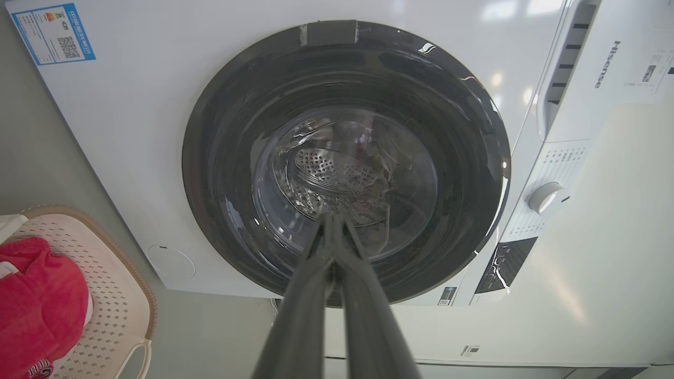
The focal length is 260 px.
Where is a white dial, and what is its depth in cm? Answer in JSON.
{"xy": [545, 197], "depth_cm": 34.9}
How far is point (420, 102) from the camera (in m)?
0.300
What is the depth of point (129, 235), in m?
0.514
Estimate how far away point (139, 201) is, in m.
0.452
